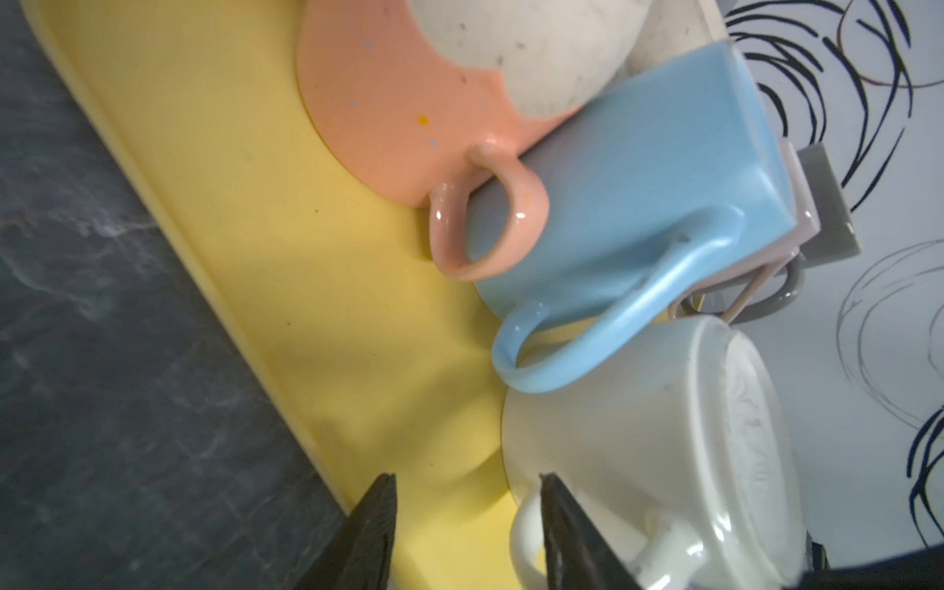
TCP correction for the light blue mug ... 0.06m right / 0.08m up
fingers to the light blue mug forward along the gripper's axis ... 0.04m
